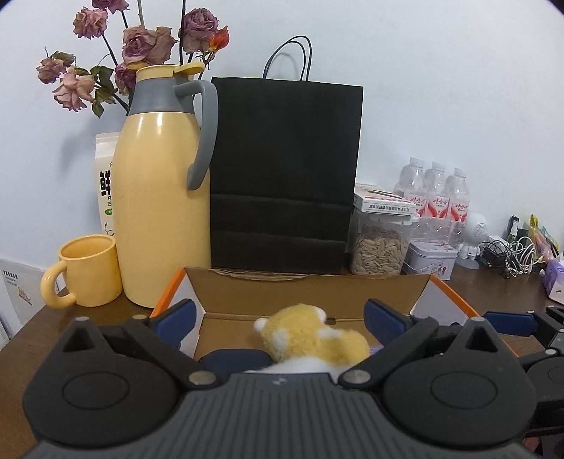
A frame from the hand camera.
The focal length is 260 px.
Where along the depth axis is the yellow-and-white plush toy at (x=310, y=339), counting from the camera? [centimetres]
19.9 centimetres
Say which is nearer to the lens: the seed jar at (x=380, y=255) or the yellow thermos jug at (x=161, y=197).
The yellow thermos jug
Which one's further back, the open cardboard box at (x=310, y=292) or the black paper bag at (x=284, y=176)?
The black paper bag
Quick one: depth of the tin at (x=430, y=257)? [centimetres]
44.0 centimetres
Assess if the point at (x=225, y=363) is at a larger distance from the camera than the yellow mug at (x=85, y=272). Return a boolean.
False
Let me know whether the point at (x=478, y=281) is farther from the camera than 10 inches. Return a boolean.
True
